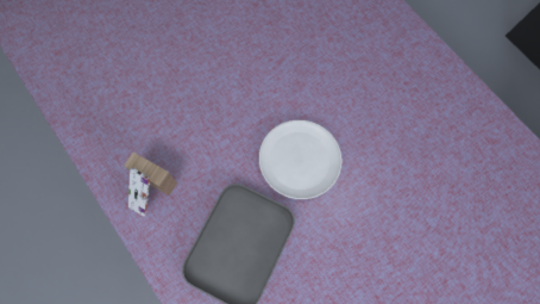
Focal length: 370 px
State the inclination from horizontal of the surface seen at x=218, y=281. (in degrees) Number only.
0
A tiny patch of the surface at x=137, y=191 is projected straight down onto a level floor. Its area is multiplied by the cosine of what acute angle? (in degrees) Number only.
58
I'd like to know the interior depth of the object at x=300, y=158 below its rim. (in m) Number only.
0.014
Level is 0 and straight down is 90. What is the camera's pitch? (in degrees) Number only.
71
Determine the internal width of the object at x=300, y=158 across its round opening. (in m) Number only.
0.199
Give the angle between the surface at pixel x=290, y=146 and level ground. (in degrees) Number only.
0
